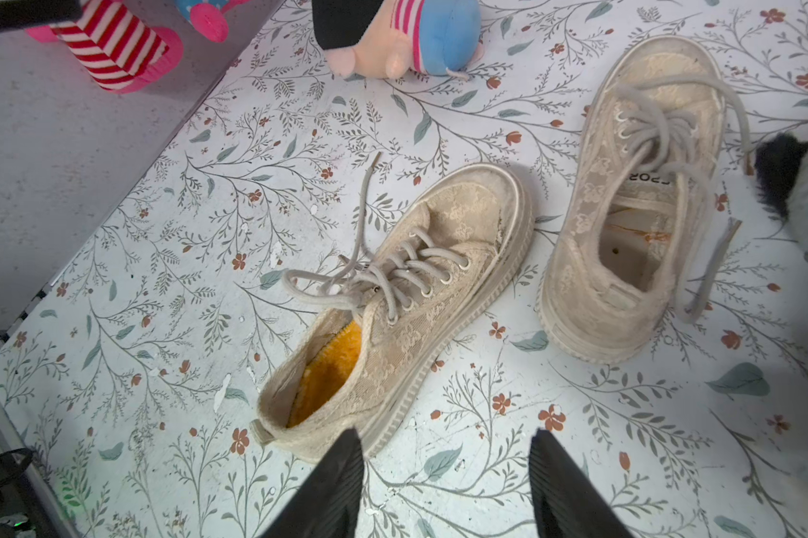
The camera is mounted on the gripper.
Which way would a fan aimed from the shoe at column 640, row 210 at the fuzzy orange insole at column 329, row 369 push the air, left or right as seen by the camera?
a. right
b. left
b
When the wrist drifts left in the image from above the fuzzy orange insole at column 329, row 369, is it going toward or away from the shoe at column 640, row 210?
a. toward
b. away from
b
